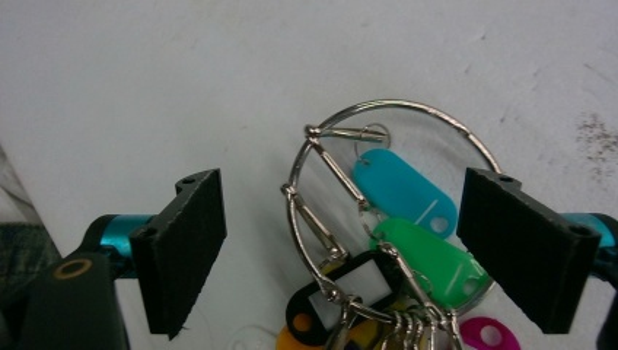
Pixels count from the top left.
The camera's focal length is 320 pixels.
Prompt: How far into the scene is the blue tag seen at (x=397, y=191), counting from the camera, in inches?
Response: Approximately 5.2 inches

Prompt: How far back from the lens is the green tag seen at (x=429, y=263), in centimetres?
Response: Approximately 12.2 centimetres

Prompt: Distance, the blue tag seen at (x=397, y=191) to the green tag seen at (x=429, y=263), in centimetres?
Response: Approximately 3.0 centimetres

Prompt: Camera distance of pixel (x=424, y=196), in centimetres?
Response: Approximately 12.9 centimetres

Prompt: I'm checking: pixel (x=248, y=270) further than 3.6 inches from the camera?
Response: Yes

